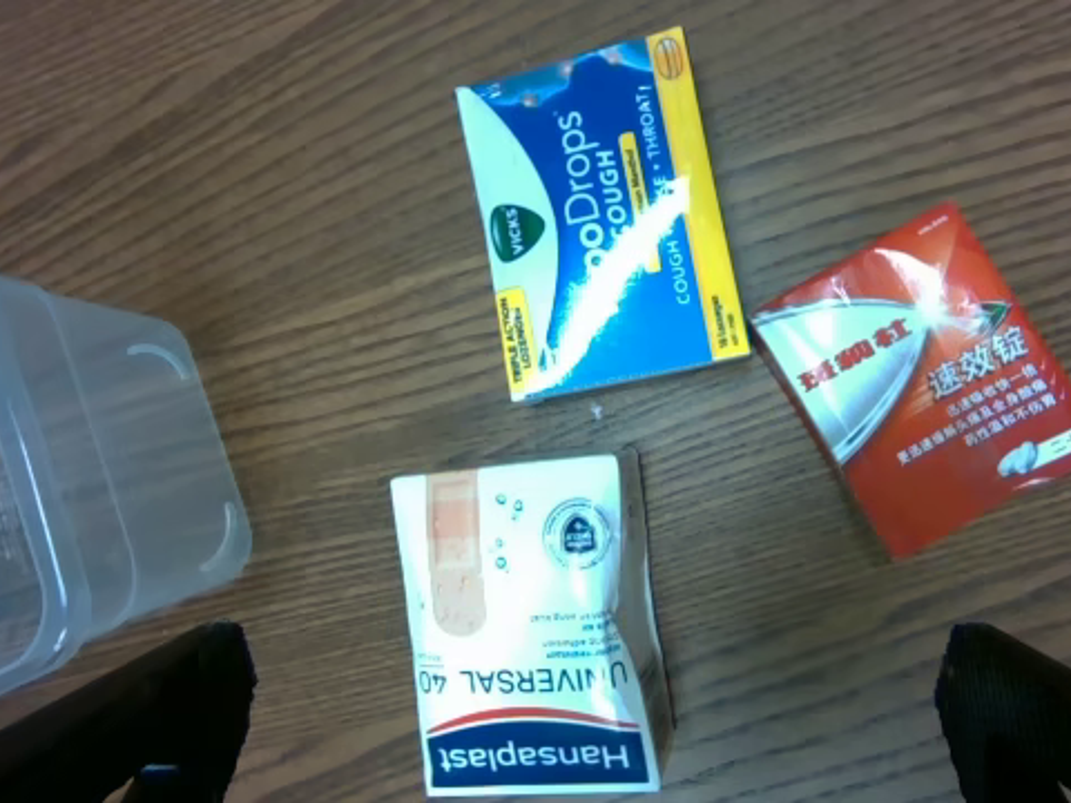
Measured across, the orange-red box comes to 6.9 cm.
